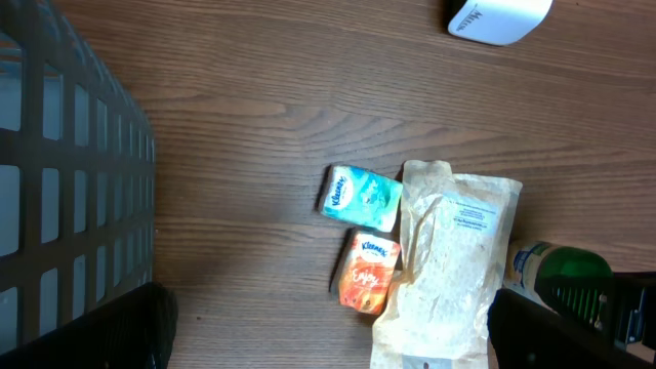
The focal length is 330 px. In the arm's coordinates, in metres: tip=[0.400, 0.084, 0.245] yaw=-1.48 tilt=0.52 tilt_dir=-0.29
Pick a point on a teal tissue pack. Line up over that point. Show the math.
Teal tissue pack: pixel (361, 198)
Where the gripper would land: (278, 222)
Error right in the image ≈ 0.079 m
Error up in the image ≈ 0.027 m
Image right, in the arm's axes = (cos(yaw), sin(yaw)) = (cos(-1.48), sin(-1.48)) = (0.091, -0.996)
Image up, in the arm's axes = (-sin(yaw), cos(yaw)) = (0.996, 0.091)
Move = error right × image right + error up × image up = 0.079 × (0.091, -0.996) + 0.027 × (0.996, 0.091) = (0.034, -0.076) m
Target = tip + move = (0.400, 0.084) + (0.034, -0.076) = (0.434, 0.008) m
Distance to move = √(0.034² + (-0.076)²) = 0.083 m
Lined up to begin with (within 0.02 m)? 0.083 ≥ 0.02, so no
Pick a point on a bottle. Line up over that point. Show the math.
Bottle: pixel (540, 260)
Where the gripper would land: (278, 222)
Error right in the image ≈ 0.261 m
Error up in the image ≈ -0.035 m
Image right, in the arm's axes = (cos(yaw), sin(yaw)) = (cos(-1.48), sin(-1.48)) = (0.091, -0.996)
Image up, in the arm's axes = (-sin(yaw), cos(yaw)) = (0.996, 0.091)
Move = error right × image right + error up × image up = 0.261 × (0.091, -0.996) + (-0.035) × (0.996, 0.091) = (-0.011, -0.263) m
Target = tip + move = (0.400, 0.084) + (-0.011, -0.263) = (0.389, -0.179) m
Distance to move = √((-0.011)² + (-0.263)²) = 0.263 m
Lined up to begin with (within 0.02 m)? 0.263 ≥ 0.02, so no
